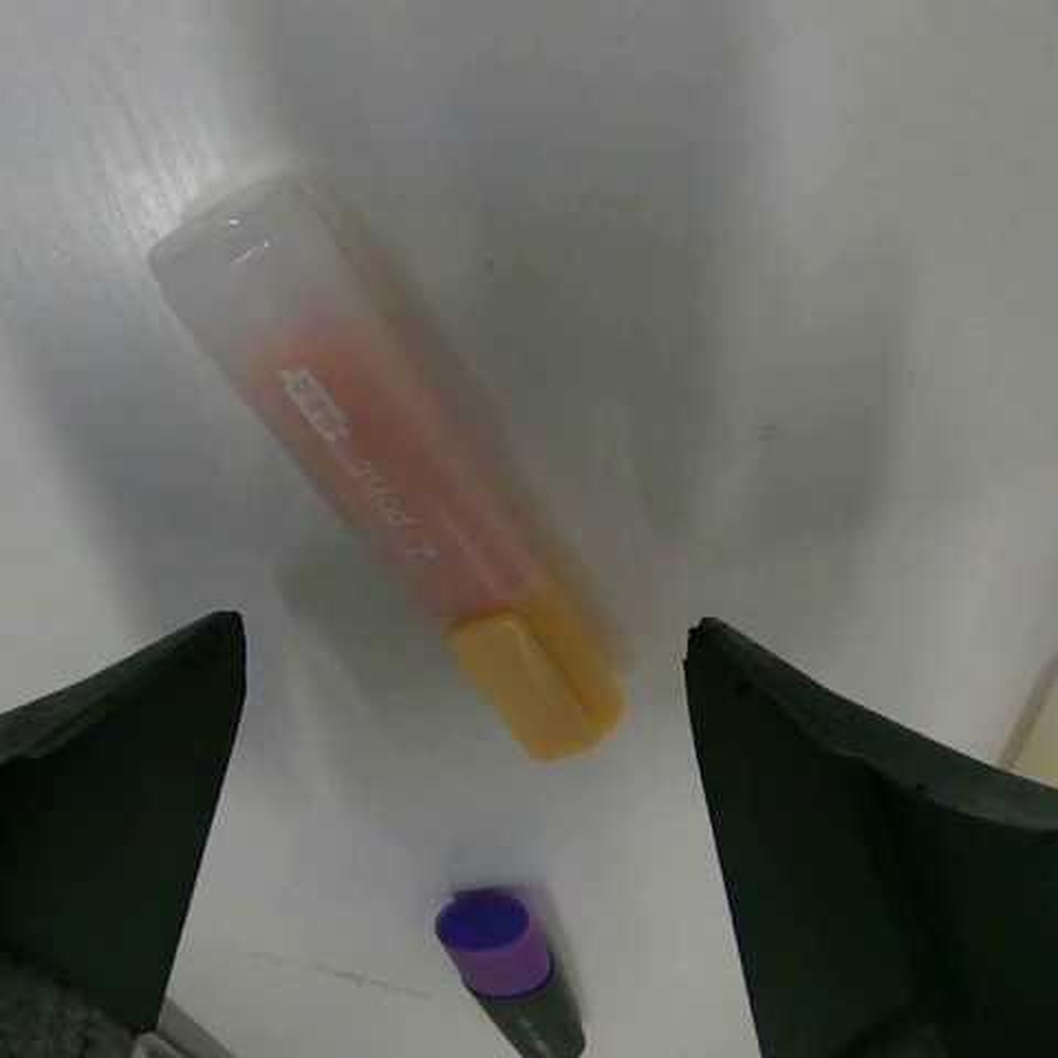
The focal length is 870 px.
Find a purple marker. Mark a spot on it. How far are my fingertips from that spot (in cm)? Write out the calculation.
Where the fingertips would meet: pixel (461, 634), depth ≈ 14.9 cm
Purple marker: pixel (492, 937), depth ≈ 22.5 cm
Ahead = object depth - fingertip depth = 22.5 - 14.9 = 7.6 cm
Right of the fingertips ≈ 0.5 cm
Down from the fingertips ≈ 9.0 cm
Distance = √(ahead² + right² + down²) = √(7.6² + 0.5² + 9.0²) = 11.8 cm
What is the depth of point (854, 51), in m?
0.102
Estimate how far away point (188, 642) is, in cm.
12.6
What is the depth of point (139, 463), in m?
0.142
